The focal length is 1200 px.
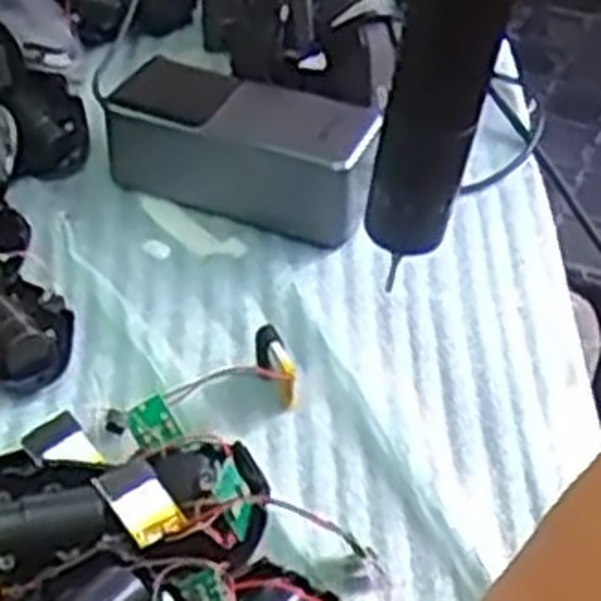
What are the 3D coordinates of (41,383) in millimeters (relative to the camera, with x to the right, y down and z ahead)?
(-109, 35, 504)

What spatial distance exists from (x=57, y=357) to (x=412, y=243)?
0.521 feet

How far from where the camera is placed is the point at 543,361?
52.0cm

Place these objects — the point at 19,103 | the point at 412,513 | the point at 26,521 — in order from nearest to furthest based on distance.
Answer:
the point at 26,521 < the point at 412,513 < the point at 19,103

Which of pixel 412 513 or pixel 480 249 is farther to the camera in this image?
pixel 480 249

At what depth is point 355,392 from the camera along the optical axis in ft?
1.646

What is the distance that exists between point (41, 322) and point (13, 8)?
0.618 ft

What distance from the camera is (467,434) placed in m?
0.489

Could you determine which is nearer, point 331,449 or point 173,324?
point 331,449

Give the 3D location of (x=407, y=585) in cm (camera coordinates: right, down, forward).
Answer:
(3.9, 10.4, 43.6)

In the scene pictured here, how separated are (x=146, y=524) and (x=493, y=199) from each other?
0.266 m

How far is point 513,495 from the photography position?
0.467 meters

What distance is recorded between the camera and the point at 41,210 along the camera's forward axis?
1.927ft

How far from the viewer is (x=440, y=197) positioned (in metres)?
0.459

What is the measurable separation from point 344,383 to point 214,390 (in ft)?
0.191

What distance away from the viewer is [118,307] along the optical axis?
0.537m

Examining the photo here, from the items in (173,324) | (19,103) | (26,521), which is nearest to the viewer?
(26,521)

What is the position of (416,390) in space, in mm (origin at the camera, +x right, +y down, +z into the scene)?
(49, 38, 506)

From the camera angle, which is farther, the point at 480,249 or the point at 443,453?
the point at 480,249

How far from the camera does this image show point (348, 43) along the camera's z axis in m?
0.608

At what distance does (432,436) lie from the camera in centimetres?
48.7

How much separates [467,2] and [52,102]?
0.921ft

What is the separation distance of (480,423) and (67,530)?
0.177 meters
